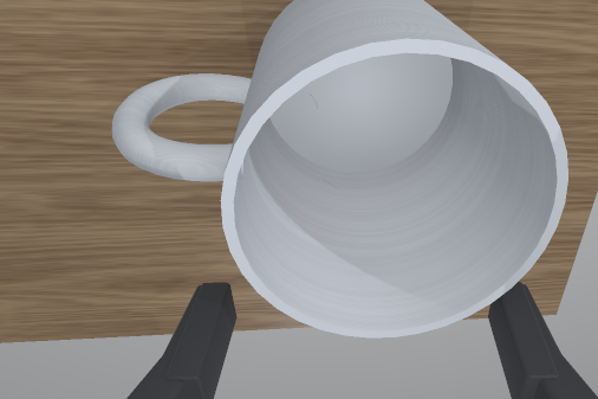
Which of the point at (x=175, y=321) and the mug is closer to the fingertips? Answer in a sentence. It's the mug.
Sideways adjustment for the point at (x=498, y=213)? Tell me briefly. Just about 1.7 in to the right.
